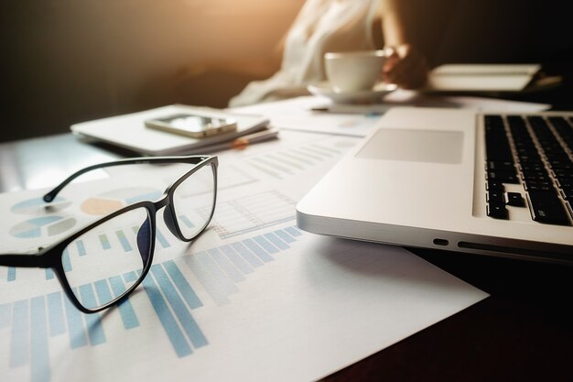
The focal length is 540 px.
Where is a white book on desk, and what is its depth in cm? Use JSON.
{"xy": [162, 139], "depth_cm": 71.5}
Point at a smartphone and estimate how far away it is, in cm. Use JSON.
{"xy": [192, 125], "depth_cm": 75.0}
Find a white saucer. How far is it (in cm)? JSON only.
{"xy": [351, 95], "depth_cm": 90.2}
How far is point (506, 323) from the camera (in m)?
0.389
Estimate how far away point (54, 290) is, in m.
0.432
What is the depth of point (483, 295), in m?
0.406
